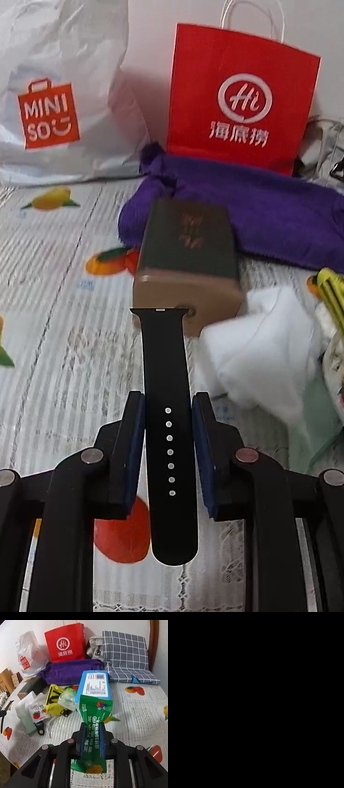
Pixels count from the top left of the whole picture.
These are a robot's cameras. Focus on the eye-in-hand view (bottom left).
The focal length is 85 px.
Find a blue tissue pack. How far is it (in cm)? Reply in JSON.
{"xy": [94, 684], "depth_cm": 23.5}
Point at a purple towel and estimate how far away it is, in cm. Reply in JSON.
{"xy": [70, 672], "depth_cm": 42.1}
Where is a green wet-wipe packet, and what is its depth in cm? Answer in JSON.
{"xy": [94, 711], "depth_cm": 12.1}
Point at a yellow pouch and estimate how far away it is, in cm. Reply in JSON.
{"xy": [54, 700], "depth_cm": 22.7}
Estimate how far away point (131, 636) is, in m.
0.320
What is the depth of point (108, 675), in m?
0.313
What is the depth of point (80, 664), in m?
0.464
